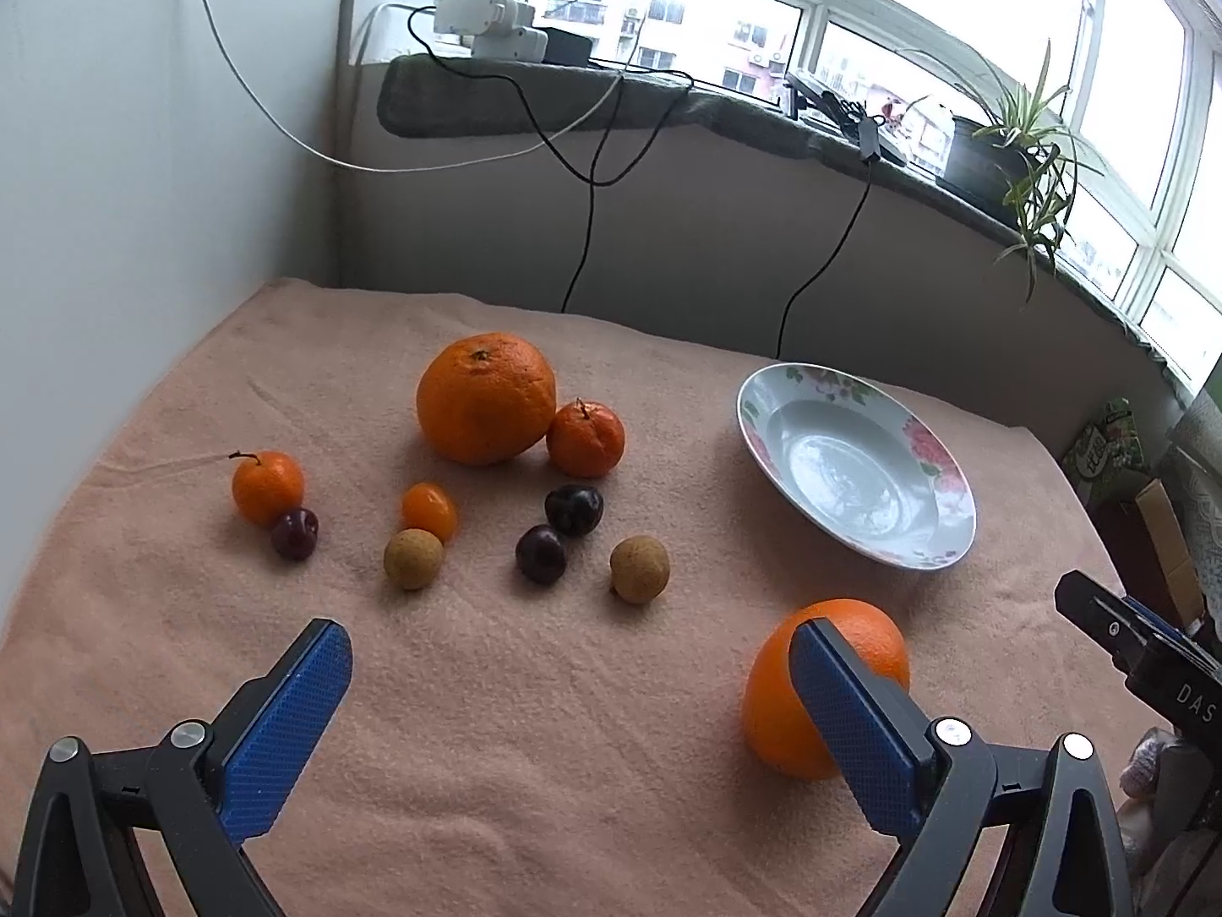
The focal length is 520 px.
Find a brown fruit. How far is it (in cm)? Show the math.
Location: (640, 564)
Opposite edges: (637, 536), (643, 603)
Apparent size = √((643 − 637)² + (603 − 536)²) = 67 px
Actual size ≈ 2.9 cm
Depth = focal length × actual size ÷ apparent size = 520 × 2.9 ÷ 67 = 22.5 cm
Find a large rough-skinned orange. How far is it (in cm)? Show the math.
Location: (489, 392)
Opposite edges: (417, 416), (554, 382)
Apparent size = √((554 − 417)² + (416 − 382)²) = 141 px
Actual size ≈ 7.1 cm
Depth = focal length × actual size ÷ apparent size = 520 × 7.1 ÷ 141 = 26.2 cm
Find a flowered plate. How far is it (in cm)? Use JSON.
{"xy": [842, 449], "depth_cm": 32.6}
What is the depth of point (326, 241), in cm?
46.9
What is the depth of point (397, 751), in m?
0.161
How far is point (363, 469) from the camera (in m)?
0.255
